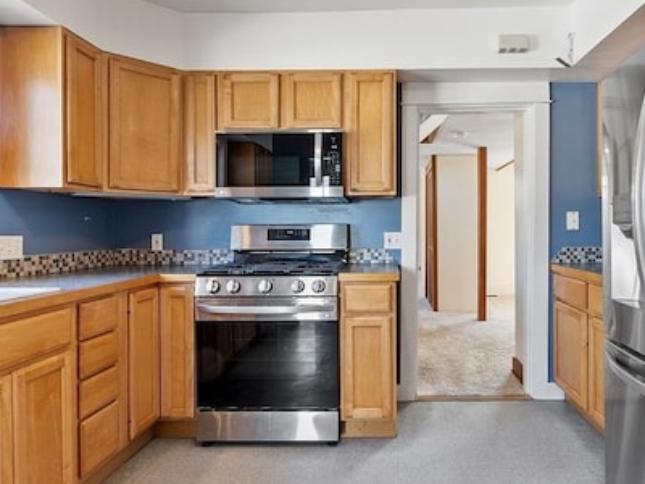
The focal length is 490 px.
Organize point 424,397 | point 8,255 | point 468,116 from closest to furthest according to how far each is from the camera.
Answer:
1. point 8,255
2. point 424,397
3. point 468,116

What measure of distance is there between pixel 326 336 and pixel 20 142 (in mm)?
1767

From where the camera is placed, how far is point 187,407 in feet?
9.25

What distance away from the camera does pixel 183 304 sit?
281 cm

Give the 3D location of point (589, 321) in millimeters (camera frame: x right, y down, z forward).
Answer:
(1423, 428, 2453)

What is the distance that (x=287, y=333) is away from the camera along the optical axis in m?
2.70

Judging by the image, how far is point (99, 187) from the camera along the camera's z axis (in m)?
2.82

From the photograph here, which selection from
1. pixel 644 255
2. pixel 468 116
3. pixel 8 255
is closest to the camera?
pixel 644 255

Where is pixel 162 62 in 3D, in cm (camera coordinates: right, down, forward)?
(-93, -107, 308)

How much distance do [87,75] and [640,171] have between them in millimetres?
2672

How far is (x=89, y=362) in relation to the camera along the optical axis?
90.4 inches

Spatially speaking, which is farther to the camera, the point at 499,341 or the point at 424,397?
the point at 499,341

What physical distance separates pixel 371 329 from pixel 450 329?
3014mm

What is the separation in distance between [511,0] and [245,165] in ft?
6.02

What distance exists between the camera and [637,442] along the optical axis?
155 centimetres

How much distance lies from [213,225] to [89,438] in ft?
4.98

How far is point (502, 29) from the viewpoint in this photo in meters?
2.82

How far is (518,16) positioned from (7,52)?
2713 mm

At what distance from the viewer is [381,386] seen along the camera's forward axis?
8.76 feet

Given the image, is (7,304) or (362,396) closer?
(7,304)

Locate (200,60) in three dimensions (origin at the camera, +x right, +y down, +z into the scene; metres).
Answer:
(-0.72, -1.11, 3.14)

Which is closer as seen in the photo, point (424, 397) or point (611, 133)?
point (611, 133)

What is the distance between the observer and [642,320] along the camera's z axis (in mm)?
1467
